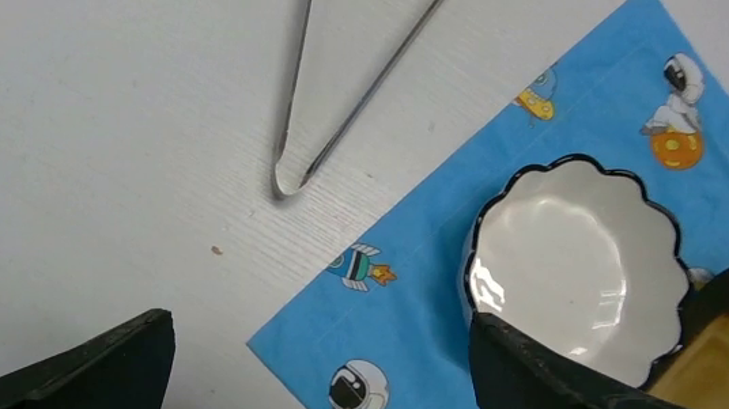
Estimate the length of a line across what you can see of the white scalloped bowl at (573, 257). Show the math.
Real size: about 12.6 cm
Edge pixels: (484, 208), (678, 305)
Apparent size = sqrt((678 - 484)^2 + (305 - 208)^2) = 217 px
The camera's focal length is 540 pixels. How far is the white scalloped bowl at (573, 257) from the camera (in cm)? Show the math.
Depth = focal length * real size / apparent size = 540 * 12.6 / 217 = 31.4 cm
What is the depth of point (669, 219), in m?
0.31
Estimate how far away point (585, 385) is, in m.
0.09
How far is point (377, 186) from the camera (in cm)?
32.5
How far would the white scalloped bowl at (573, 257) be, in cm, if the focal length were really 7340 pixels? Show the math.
Depth = focal length * real size / apparent size = 7340 * 12.6 / 217 = 426.2 cm
